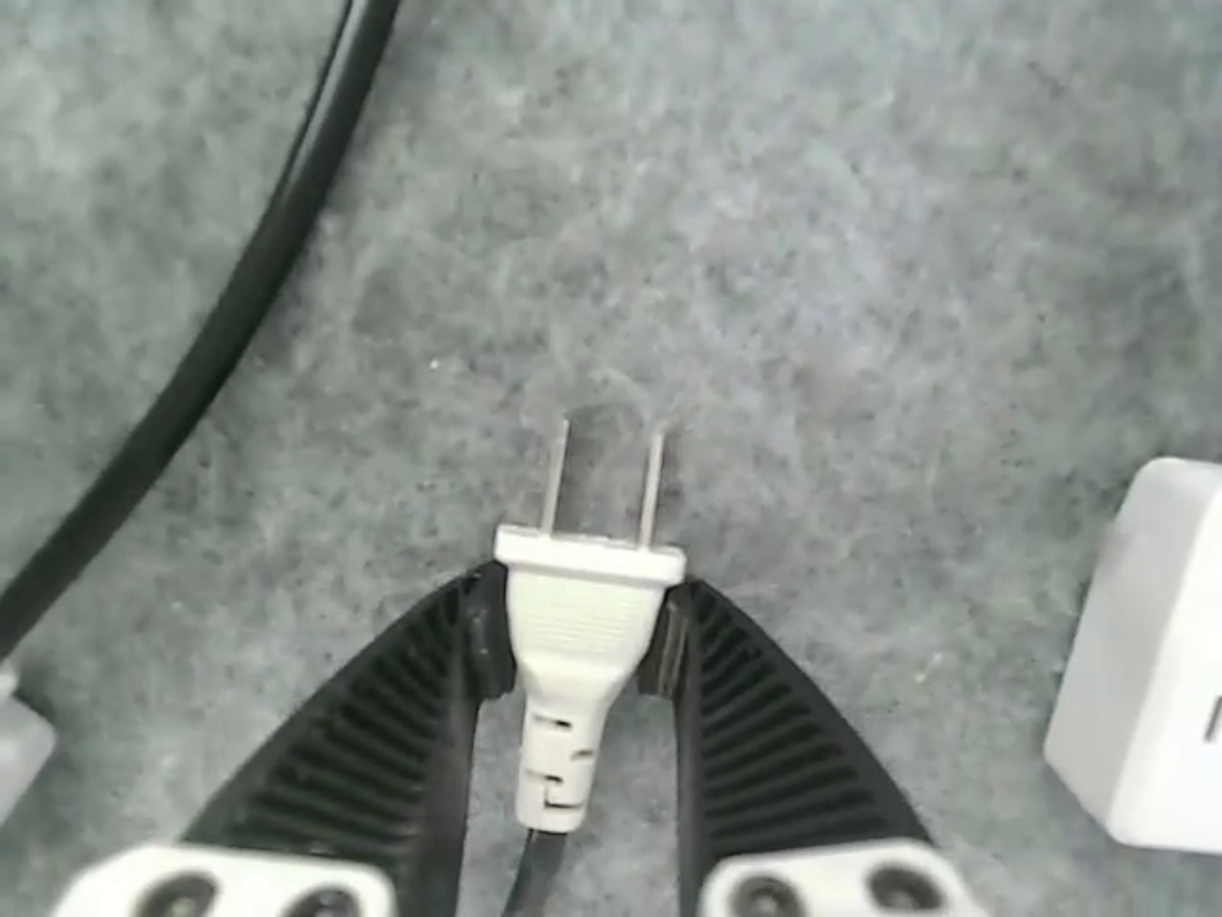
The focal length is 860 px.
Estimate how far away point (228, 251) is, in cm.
9.9
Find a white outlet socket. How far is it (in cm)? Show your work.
Position in the image: (1152, 660)
Edge pixels: (1132, 484), (1132, 845)
Size in the image = 845 - 484 = 361 px
Real size ~ 4.6 cm
Depth = focal length * real size / size in the image = 860 * 4.6 / 361 = 11.0 cm
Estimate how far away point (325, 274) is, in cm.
10.0
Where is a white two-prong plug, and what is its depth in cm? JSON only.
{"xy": [579, 639], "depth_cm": 11.1}
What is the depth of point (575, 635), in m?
0.110
